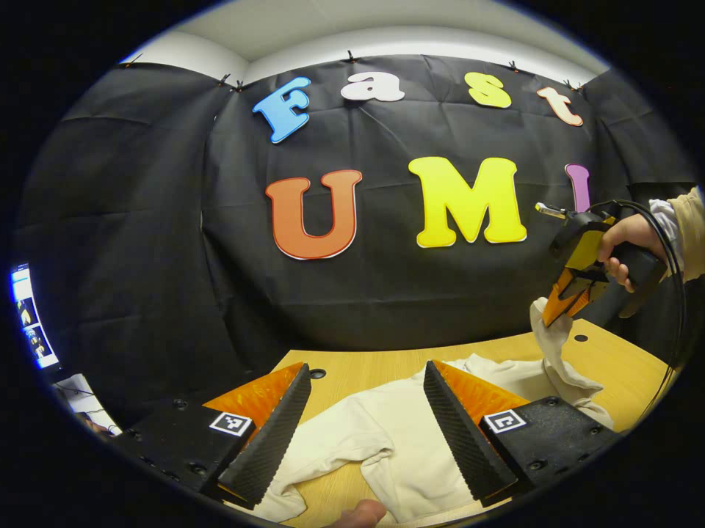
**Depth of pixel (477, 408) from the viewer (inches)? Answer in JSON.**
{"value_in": 2.9}

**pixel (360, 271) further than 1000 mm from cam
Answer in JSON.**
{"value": false}

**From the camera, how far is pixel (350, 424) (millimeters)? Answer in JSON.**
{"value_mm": 346}

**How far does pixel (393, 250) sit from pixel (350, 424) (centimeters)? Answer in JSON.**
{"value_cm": 50.6}

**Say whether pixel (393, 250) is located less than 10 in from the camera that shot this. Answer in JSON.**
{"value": false}

